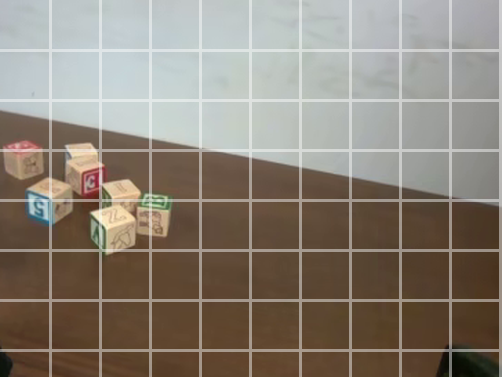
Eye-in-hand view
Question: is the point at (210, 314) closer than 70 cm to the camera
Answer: Yes.

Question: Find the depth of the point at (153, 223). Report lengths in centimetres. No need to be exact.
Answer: 42 cm.

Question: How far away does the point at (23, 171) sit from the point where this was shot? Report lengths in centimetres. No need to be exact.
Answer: 47 cm.

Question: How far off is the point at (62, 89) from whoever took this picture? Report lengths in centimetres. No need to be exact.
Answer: 61 cm.

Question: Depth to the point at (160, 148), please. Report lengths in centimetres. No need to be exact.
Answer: 61 cm.

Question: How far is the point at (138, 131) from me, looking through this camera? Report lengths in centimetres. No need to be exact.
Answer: 63 cm.

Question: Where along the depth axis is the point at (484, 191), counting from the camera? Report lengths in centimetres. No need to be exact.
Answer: 63 cm.

